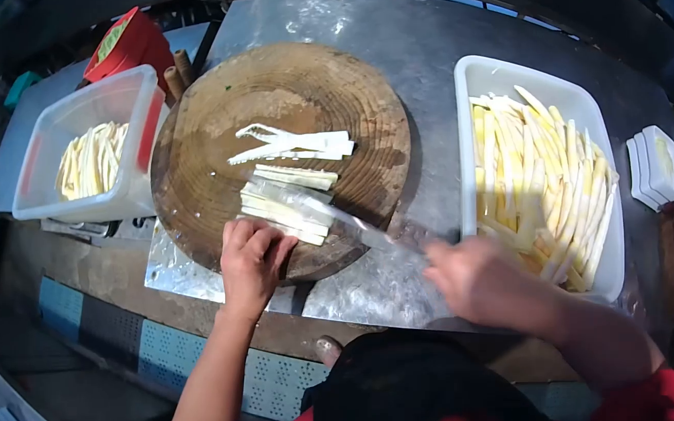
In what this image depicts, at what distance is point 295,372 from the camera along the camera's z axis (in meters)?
1.124

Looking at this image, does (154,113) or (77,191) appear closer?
(154,113)

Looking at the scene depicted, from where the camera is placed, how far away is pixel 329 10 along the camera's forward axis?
66.5 centimetres

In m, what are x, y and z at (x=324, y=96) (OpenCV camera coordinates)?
(-0.017, -0.178, 0.469)

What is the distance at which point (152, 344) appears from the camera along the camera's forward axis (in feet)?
3.769

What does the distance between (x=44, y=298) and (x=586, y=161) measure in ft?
7.872

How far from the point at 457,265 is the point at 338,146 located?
0.243 meters

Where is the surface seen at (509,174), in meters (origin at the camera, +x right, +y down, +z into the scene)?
(0.270, -0.061, 0.439)

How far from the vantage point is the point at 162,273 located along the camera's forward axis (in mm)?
512

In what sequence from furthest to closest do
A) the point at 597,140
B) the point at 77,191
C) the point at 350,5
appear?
the point at 350,5 → the point at 77,191 → the point at 597,140

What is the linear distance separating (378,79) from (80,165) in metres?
0.606

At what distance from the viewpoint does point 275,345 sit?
3.852 feet

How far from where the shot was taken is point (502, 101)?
503 millimetres

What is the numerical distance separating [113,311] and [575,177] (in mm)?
1777

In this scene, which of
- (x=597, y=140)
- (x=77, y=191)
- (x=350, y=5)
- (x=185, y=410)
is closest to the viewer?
(x=185, y=410)

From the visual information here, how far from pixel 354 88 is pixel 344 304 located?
340 mm

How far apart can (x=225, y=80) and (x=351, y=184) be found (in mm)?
292

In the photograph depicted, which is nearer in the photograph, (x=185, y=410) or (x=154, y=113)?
(x=185, y=410)

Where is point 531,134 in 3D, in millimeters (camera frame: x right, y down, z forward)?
(319, -131, 438)

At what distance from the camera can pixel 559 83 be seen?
1.465 feet

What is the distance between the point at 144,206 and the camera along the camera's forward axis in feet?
1.632

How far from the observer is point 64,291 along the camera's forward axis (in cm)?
127.0

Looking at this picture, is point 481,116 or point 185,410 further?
point 481,116
